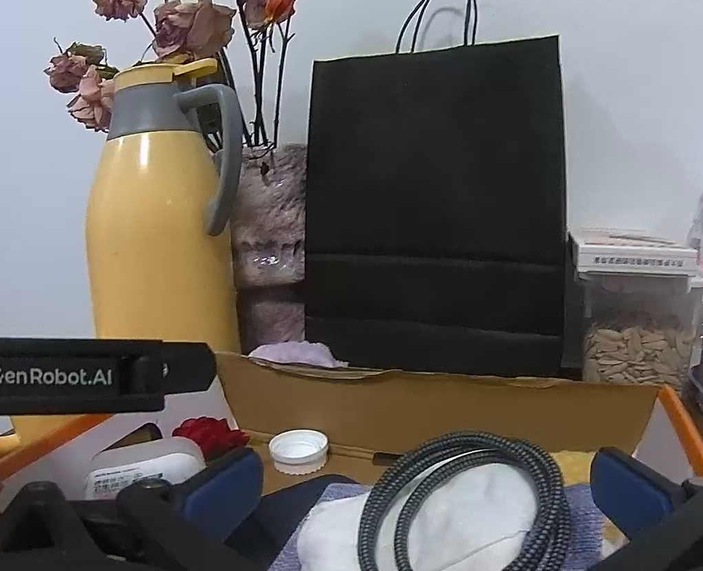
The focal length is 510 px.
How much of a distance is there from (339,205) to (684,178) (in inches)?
14.07

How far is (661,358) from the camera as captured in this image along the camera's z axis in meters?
0.375

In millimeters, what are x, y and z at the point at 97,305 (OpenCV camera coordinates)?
(-227, 13, 419)

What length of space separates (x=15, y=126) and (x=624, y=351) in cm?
117.8

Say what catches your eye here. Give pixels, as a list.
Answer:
- white case (144,469)
- coiled braided cable (465,514)

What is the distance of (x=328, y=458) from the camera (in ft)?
1.157

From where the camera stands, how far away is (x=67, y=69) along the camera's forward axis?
21.38 inches

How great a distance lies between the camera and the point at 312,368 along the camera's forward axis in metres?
0.357

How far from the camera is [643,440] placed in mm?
270

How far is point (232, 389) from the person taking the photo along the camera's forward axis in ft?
1.262

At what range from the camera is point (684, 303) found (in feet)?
1.176

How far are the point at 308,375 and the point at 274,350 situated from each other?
5.2 centimetres

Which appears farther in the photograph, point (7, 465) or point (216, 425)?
point (216, 425)

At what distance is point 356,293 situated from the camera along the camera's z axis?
0.503m

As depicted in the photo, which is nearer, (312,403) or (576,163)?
(312,403)

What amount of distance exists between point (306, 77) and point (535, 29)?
275mm

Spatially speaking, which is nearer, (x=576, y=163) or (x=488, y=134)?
(x=488, y=134)

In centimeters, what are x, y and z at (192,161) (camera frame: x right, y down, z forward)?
(-13.8, -10.7, 42.0)
